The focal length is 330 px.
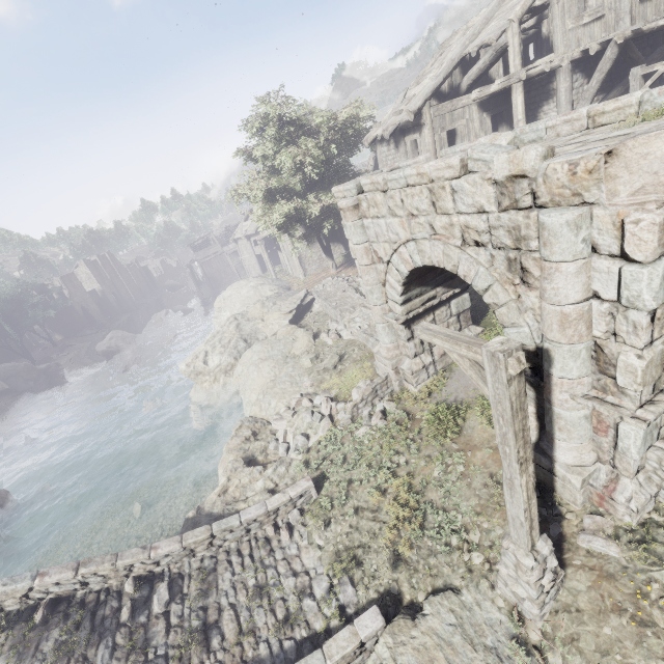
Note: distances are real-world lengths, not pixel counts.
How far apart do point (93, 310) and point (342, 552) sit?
73.2m

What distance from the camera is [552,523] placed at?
5.97 meters

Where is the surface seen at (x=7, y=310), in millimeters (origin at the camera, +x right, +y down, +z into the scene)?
(-42786, -2807, 43812)

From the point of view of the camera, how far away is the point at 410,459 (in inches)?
343

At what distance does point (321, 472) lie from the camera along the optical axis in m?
10.0

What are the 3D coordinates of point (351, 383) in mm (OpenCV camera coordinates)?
(732, 1958, 12656)

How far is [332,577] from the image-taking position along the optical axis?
7.63m

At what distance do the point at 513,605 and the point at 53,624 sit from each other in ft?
29.9

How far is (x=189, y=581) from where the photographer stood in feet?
26.2

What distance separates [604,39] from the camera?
1168 centimetres

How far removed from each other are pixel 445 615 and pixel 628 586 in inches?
113

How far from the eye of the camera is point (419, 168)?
6191 mm

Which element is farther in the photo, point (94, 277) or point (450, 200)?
point (94, 277)

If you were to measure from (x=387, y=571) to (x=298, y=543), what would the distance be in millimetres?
2755

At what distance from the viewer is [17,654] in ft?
21.1

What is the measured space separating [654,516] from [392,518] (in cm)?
473

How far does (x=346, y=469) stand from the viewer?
9453 mm

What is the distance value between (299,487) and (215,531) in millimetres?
2356

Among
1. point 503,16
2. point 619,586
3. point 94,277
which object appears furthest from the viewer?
point 94,277

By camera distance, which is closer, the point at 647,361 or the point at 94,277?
the point at 647,361

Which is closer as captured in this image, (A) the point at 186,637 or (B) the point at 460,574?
(B) the point at 460,574

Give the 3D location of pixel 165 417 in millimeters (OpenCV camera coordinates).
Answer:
(-11042, 5676, 22016)

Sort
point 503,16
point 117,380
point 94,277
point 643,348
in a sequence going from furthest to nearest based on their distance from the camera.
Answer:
point 94,277 > point 117,380 > point 503,16 > point 643,348
